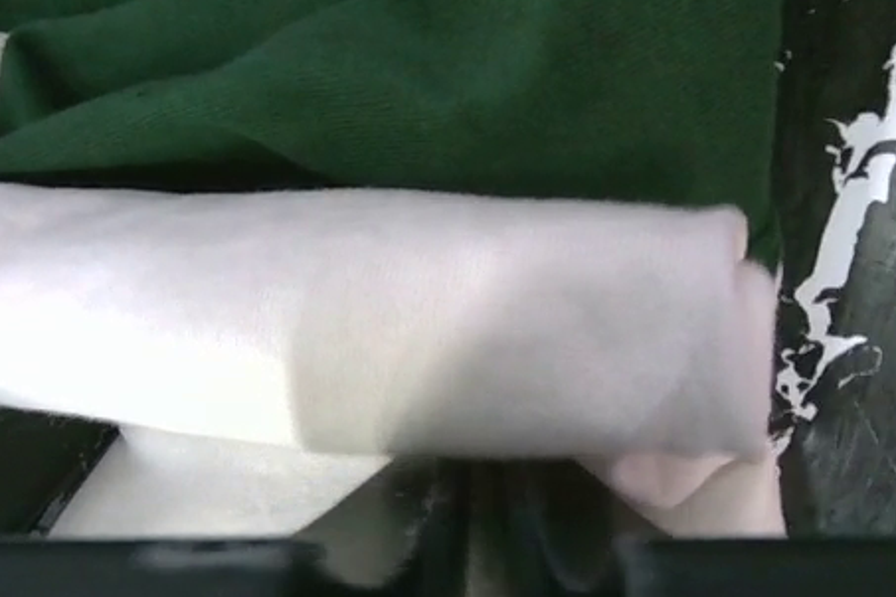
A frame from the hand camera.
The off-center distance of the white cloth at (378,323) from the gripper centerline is 1.3 cm left.
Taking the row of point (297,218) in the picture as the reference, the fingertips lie below it.
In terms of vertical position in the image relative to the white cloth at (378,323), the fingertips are further down.
